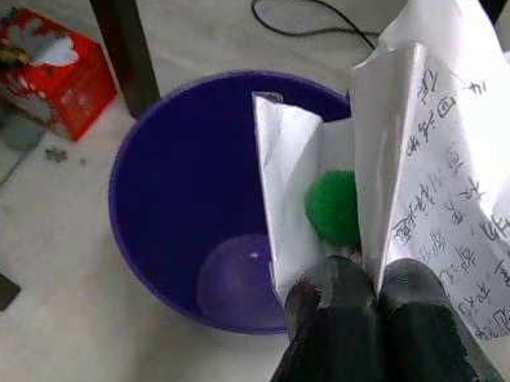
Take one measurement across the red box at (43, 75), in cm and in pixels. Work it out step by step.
Physical size ≈ 14.3 cm
Opposite edges: (22, 110), (73, 31)
Size in the image = √((73 - 22)² + (110 - 31)²) = 94 px
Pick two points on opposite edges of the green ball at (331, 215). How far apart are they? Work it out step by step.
Physical size ≈ 1.7 cm
Opposite edges: (328, 172), (334, 245)
Size in the image = √((334 - 328)² + (245 - 172)²) = 73 px
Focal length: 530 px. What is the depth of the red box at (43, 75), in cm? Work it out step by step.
Depth = focal length × physical size / size in the image = 530 × 14.3 / 94 = 80.6 cm
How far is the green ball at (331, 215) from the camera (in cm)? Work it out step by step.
Depth = focal length × physical size / size in the image = 530 × 1.7 / 73 = 12.3 cm
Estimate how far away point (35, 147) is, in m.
0.833
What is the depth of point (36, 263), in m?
0.767
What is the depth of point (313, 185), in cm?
12.8
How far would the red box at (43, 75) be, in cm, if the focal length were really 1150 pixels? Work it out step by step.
Depth = focal length × physical size / size in the image = 1150 × 14.3 / 94 = 174.9 cm
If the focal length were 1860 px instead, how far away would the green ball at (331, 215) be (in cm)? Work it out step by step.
Depth = focal length × physical size / size in the image = 1860 × 1.7 / 73 = 43.3 cm
